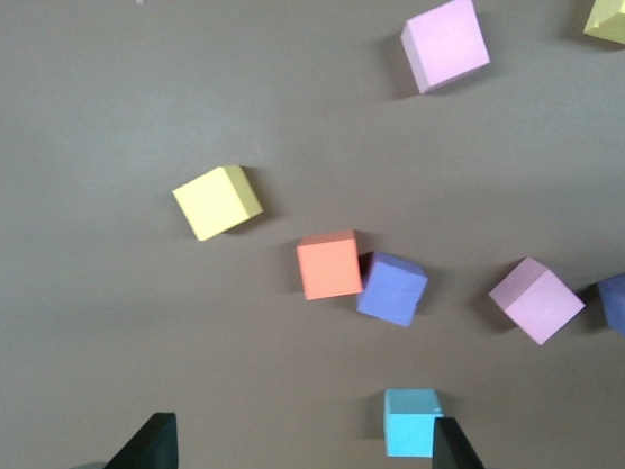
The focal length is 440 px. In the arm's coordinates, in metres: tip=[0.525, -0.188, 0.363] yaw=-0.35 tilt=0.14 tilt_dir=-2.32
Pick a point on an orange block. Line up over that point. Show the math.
Orange block: at (327, 258)
Spot straight below the gripper: (339, 269)
Offset right in the picture ~ -0.012 m
Offset up in the picture ~ 0.013 m
Picture right, in the arm's axes = (cos(yaw), sin(yaw)) = (cos(-0.35), sin(-0.35)) = (0.939, -0.343)
Picture up, in the arm's axes = (-sin(yaw), cos(yaw)) = (0.343, 0.939)
Move = offset right * picture right + offset up * picture up = -0.012 * (0.939, -0.343) + 0.013 * (0.343, 0.939) = (-0.007, 0.016) m
New position = tip + move = (0.525, -0.188) + (-0.007, 0.016) = (0.518, -0.172) m
Distance to move = sqrt((-0.007)**2 + 0.016**2) = 0.017 m
Lined up already (within 0.02 m)? 0.017 < 0.02, so yes
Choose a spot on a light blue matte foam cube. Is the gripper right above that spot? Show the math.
Light blue matte foam cube: at (395, 281)
Spot straight below the gripper: (339, 269)
Offset right in the picture ~ 0.060 m
Offset up in the picture ~ -0.014 m
Picture right, in the arm's axes = (cos(yaw), sin(yaw)) = (cos(-0.35), sin(-0.35)) = (0.939, -0.343)
Picture up, in the arm's axes = (-sin(yaw), cos(yaw)) = (0.343, 0.939)
Move = offset right * picture right + offset up * picture up = 0.060 * (0.939, -0.343) + (-0.014) * (0.343, 0.939) = (0.052, -0.034) m
New position = tip + move = (0.525, -0.188) + (0.052, -0.034) = (0.577, -0.222) m
Distance to move = sqrt(0.052**2 + (-0.034)**2) = 0.062 m
Lined up (within 0.02 m)? 0.062 >= 0.02, so no
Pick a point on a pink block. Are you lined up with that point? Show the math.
Pink block: at (533, 297)
Spot straight below the gripper: (339, 269)
Offset right in the picture ~ 0.206 m
Offset up in the picture ~ -0.031 m
Picture right, in the arm's axes = (cos(yaw), sin(yaw)) = (cos(-0.35), sin(-0.35)) = (0.939, -0.343)
Picture up, in the arm's axes = (-sin(yaw), cos(yaw)) = (0.343, 0.939)
Move = offset right * picture right + offset up * picture up = 0.206 * (0.939, -0.343) + (-0.031) * (0.343, 0.939) = (0.183, -0.100) m
New position = tip + move = (0.525, -0.188) + (0.183, -0.100) = (0.708, -0.288) m
Distance to move = sqrt(0.183**2 + (-0.100)**2) = 0.209 m
Lined up (within 0.02 m)? 0.209 >= 0.02, so no
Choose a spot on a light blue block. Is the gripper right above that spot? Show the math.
Light blue block: at (413, 409)
Spot straight below the gripper: (339, 269)
Offset right in the picture ~ 0.085 m
Offset up in the picture ~ -0.177 m
Picture right, in the arm's axes = (cos(yaw), sin(yaw)) = (cos(-0.35), sin(-0.35)) = (0.939, -0.343)
Picture up, in the arm's axes = (-sin(yaw), cos(yaw)) = (0.343, 0.939)
Move = offset right * picture right + offset up * picture up = 0.085 * (0.939, -0.343) + (-0.177) * (0.343, 0.939) = (0.019, -0.195) m
New position = tip + move = (0.525, -0.188) + (0.019, -0.195) = (0.544, -0.383) m
Distance to move = sqrt(0.019**2 + (-0.195)**2) = 0.196 m
Lined up (within 0.02 m)? 0.196 >= 0.02, so no
